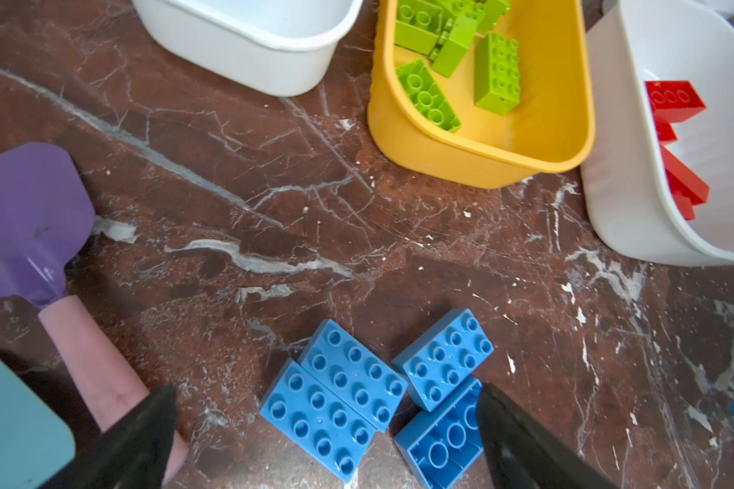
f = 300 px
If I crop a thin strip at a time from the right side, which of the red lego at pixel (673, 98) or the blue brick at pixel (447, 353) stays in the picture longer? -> the blue brick
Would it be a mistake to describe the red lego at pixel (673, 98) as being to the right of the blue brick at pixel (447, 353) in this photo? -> no
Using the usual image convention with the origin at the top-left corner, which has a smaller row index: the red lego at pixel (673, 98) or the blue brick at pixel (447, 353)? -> the red lego
